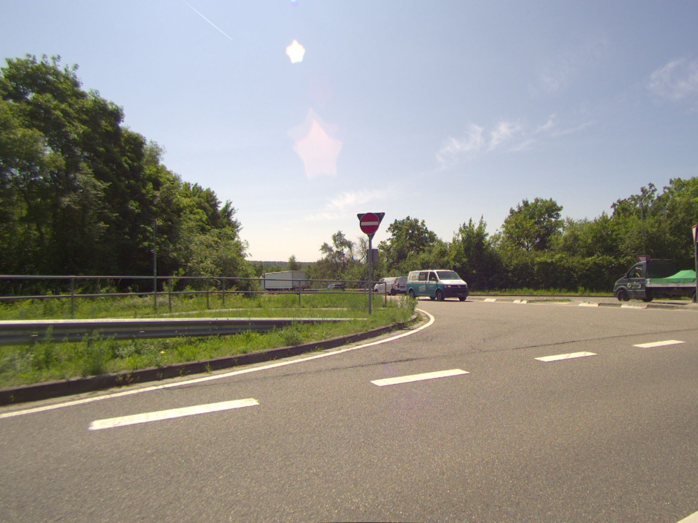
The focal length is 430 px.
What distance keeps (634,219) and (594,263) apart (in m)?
7.94

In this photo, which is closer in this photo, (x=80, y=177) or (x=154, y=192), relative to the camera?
(x=80, y=177)

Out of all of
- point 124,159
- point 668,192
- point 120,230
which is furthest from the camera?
point 668,192

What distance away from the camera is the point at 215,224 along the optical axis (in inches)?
1693

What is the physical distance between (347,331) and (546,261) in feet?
117

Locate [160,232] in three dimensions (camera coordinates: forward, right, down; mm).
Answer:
(27626, -11779, -1768)

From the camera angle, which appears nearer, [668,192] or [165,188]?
[165,188]

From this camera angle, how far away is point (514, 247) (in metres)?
42.1

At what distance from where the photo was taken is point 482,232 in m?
43.1

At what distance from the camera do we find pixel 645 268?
2310 centimetres

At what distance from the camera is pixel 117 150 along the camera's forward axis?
93.3ft

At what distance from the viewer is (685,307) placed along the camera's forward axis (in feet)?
51.2

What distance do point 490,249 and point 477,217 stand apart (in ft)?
12.4

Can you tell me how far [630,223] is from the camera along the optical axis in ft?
123

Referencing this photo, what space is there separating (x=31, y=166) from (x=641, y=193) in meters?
49.8

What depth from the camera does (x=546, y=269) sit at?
3898 cm

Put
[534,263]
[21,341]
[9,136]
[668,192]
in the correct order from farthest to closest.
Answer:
[668,192]
[534,263]
[9,136]
[21,341]

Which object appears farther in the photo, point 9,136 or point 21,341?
point 9,136

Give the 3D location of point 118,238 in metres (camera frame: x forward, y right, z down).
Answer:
(23.50, -12.15, -1.16)

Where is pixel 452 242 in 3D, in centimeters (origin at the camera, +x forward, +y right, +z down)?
(4458, 1087, -184)

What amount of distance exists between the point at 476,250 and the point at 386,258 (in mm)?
14621

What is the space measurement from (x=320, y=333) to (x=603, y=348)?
512 centimetres

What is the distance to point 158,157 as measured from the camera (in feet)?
104
